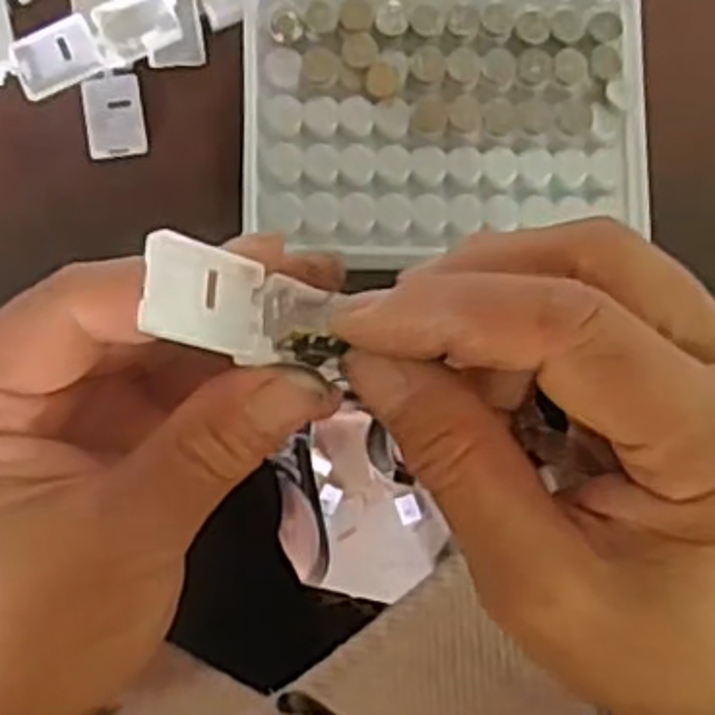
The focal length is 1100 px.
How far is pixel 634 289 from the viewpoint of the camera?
0.215 meters

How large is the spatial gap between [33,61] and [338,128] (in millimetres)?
102

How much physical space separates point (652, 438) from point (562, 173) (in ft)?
0.578

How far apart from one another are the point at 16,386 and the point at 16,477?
20mm

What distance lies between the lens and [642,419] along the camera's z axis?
0.200 m

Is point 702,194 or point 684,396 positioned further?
point 702,194

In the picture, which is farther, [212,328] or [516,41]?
[516,41]

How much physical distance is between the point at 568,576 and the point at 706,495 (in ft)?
0.102

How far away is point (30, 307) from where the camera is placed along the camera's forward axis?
0.225 meters

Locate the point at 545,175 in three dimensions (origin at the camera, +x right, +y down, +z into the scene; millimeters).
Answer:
(61, -59, 359)

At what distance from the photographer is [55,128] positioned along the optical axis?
366 mm

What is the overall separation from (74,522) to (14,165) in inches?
6.98

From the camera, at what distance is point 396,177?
354 millimetres

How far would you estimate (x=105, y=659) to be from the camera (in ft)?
0.798

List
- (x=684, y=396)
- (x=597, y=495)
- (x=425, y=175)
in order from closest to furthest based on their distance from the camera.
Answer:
1. (x=684, y=396)
2. (x=597, y=495)
3. (x=425, y=175)

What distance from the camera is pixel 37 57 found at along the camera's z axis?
355 mm

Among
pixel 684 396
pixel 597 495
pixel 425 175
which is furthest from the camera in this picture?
pixel 425 175

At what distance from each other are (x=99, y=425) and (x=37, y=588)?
4.2cm

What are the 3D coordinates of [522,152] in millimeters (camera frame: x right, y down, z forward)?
(53, -67, 359)

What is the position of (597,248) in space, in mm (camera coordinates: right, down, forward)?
(47, -21, 216)

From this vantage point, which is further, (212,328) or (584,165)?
(584,165)

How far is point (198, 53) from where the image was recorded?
1.230 ft

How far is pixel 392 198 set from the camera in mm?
354
